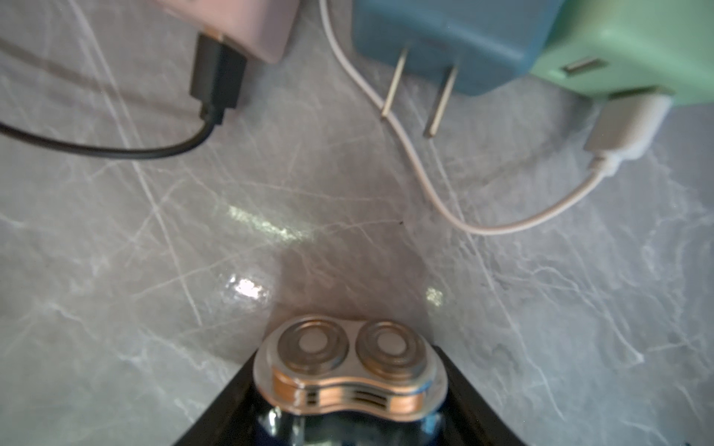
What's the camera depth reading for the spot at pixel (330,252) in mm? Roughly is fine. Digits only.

87

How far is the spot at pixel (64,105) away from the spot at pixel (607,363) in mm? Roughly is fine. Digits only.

208

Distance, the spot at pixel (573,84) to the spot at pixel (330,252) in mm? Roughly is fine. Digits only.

85

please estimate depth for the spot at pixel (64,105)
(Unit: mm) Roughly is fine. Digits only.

77

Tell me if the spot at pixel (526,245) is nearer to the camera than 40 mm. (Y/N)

N

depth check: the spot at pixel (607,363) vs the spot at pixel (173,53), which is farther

spot at pixel (607,363)

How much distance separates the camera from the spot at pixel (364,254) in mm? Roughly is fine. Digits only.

87

